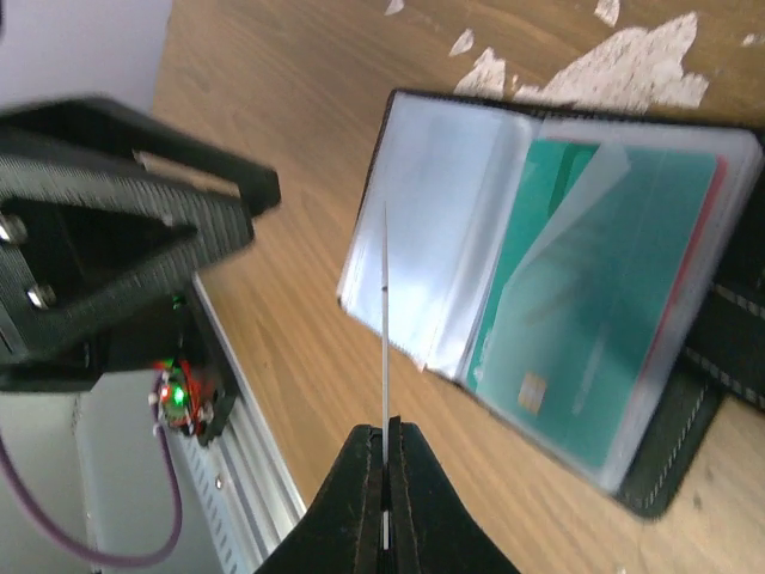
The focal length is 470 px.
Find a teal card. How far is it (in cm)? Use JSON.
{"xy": [604, 215], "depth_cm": 12.6}
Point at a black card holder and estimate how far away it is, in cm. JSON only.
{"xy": [697, 388], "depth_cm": 11.6}
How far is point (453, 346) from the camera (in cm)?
17.2
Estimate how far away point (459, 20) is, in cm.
18.4
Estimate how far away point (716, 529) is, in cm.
11.8
